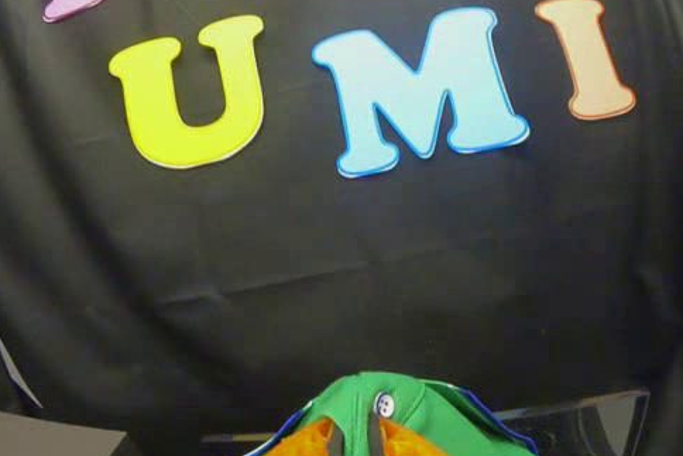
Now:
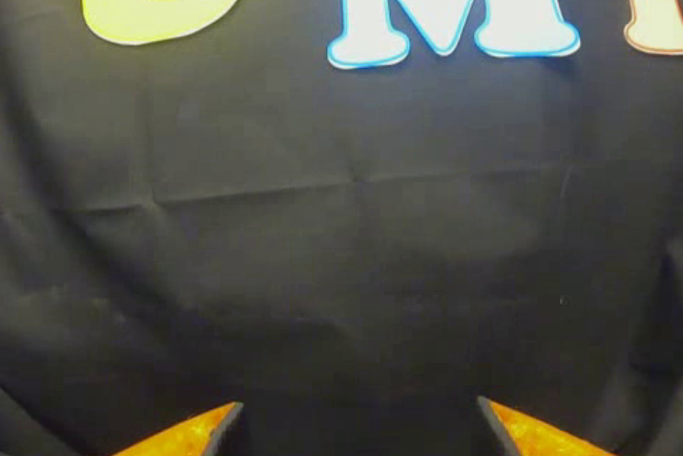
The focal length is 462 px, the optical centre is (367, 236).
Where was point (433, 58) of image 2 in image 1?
[418, 161]
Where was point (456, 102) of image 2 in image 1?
[440, 192]
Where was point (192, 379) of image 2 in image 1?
[262, 425]
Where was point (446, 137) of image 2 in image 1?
[436, 220]
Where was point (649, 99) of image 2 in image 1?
[597, 156]
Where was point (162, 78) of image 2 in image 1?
[210, 194]
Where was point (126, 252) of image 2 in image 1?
[199, 331]
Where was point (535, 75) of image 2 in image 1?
[498, 161]
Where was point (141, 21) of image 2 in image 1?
[186, 148]
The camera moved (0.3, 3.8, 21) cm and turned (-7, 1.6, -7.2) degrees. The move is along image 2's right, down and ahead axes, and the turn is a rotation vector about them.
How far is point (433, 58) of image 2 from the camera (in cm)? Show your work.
In image 1: (418, 161)
Lens distortion: too large to triangulate
Depth ≈ 59.7 cm
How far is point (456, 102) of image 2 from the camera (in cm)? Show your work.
In image 1: (440, 192)
Lens distortion: too large to triangulate
Depth ≈ 61.4 cm
